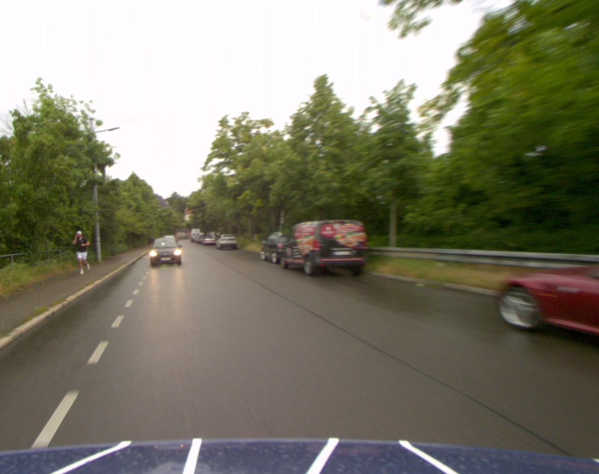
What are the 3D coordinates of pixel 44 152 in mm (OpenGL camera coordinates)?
(-9114, 3060, -12695)

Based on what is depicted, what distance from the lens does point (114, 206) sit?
962 inches

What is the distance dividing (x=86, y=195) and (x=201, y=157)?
54.7 feet

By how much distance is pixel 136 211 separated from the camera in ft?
150

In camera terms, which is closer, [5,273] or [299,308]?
[299,308]

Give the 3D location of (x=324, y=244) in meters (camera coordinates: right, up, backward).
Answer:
(0.62, -0.25, -13.86)

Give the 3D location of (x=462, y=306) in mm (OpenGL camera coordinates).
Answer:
(3599, -1636, -10804)

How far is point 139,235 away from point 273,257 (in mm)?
33670

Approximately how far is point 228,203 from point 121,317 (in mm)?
37187

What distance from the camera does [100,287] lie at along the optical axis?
1250cm

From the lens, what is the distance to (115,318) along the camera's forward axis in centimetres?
766

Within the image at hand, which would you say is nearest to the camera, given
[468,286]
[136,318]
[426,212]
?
[136,318]

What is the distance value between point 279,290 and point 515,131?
257 inches

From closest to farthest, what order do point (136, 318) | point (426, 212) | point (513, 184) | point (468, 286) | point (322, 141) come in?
point (136, 318) < point (468, 286) < point (513, 184) < point (426, 212) < point (322, 141)

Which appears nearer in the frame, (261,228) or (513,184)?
(513,184)

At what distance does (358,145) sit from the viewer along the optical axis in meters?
19.2

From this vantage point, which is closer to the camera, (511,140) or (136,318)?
(136,318)

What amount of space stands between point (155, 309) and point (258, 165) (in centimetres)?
2115

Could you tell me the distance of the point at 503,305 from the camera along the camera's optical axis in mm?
6765

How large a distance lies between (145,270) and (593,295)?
54.8 feet

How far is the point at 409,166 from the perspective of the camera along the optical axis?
14.0 m

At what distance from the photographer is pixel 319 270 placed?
14.4m

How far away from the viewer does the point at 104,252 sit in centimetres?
2766
